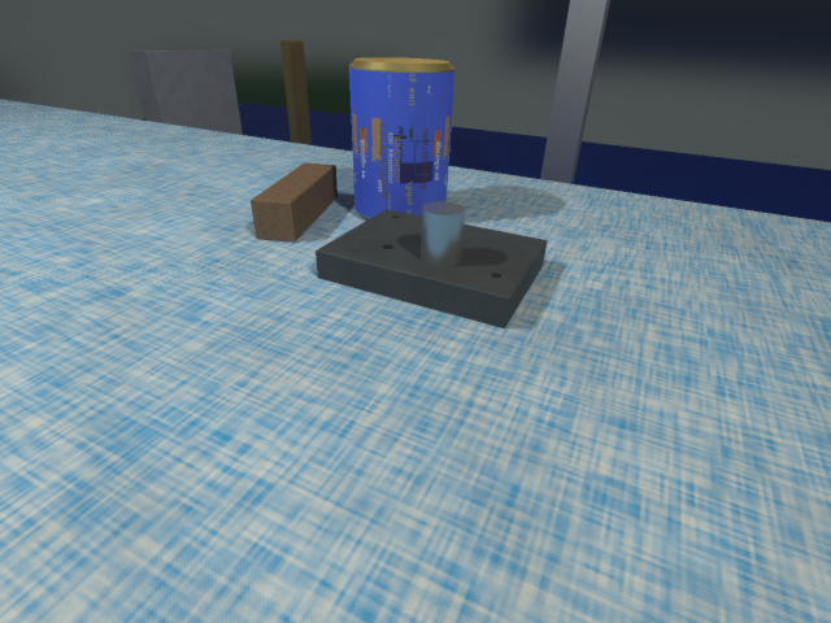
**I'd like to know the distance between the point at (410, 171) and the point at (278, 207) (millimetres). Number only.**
95

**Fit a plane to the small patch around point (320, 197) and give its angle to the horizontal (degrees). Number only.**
90

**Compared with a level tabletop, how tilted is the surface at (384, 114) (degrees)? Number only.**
90

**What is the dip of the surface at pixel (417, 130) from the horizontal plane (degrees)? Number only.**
90

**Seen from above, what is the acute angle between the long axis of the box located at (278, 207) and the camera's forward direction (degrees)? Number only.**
7

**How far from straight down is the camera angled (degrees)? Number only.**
59

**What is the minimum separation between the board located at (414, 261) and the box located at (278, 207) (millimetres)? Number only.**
45

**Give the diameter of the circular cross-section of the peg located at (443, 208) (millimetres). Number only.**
23

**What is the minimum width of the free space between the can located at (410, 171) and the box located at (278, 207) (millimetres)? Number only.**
23

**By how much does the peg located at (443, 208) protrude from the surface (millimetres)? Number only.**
29

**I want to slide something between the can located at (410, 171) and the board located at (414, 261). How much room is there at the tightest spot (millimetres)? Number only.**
10

